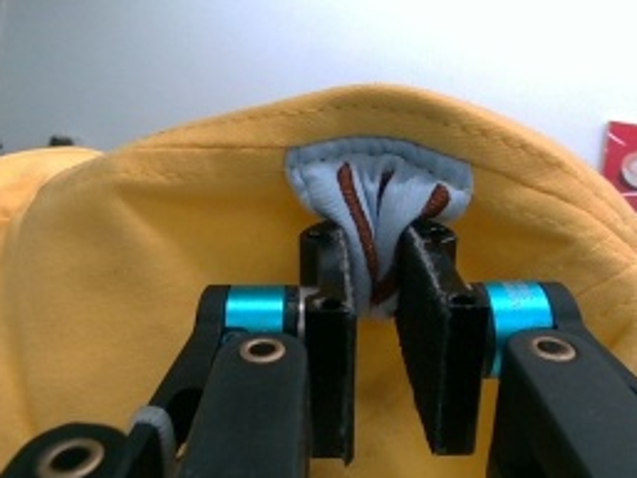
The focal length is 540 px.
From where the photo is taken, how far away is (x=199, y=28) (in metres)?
3.181

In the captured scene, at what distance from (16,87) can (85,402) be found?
377.1 centimetres

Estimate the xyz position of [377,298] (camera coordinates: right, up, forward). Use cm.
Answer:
(1.3, -1.3, 11.8)

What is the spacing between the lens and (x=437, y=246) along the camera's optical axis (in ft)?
0.314

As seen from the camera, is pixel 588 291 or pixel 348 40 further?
pixel 348 40

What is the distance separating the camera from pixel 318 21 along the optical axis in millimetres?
3118

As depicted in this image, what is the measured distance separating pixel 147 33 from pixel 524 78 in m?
2.205

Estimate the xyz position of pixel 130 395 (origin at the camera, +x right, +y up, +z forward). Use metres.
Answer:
(-0.045, -0.038, 0.129)

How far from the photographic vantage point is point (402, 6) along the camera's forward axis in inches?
121.17

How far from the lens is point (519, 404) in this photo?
0.067 metres

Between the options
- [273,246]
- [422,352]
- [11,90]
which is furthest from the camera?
[11,90]

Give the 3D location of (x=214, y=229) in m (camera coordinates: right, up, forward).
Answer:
(-0.025, 0.002, 0.129)

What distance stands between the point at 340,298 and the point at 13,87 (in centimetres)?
384.1

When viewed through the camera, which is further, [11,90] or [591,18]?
[11,90]

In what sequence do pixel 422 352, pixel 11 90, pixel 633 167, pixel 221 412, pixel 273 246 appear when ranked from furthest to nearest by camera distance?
1. pixel 11 90
2. pixel 633 167
3. pixel 273 246
4. pixel 422 352
5. pixel 221 412

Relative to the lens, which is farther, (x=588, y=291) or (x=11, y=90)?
(x=11, y=90)

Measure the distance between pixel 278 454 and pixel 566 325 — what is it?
49 mm

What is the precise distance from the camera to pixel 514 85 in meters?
3.029

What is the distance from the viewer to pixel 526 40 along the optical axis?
9.916 ft

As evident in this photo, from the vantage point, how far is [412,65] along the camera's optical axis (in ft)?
10.100

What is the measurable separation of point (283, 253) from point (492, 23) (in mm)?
3302

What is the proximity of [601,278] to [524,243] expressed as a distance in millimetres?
16

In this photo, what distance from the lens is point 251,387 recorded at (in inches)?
2.47
